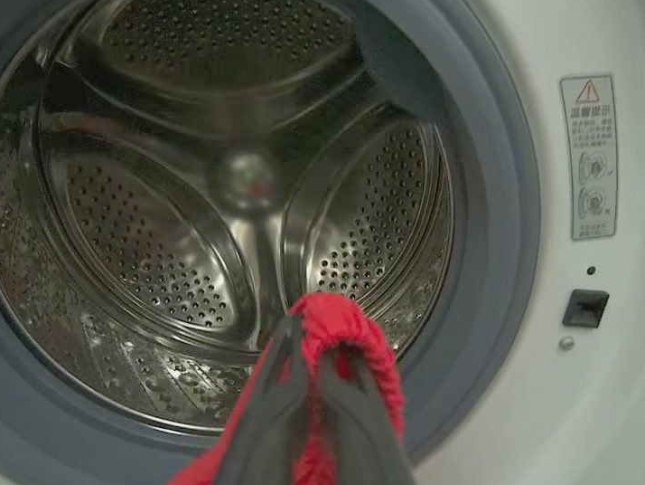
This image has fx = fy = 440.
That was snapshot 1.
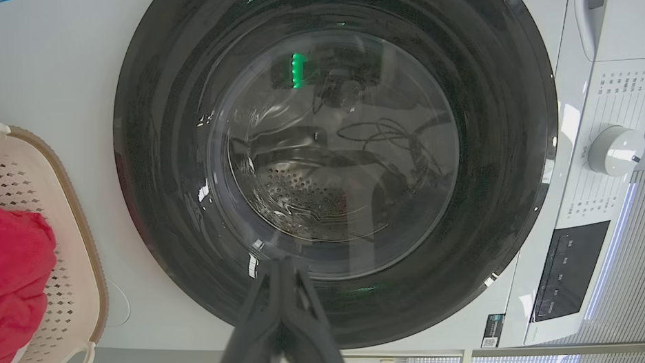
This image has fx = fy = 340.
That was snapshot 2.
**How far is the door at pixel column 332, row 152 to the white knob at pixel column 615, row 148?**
My estimate is 0.281 meters.

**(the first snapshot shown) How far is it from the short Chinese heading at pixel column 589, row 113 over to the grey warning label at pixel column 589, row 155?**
0.020 meters or so.

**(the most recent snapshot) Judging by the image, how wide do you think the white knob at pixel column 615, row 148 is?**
My estimate is 0.048 meters.

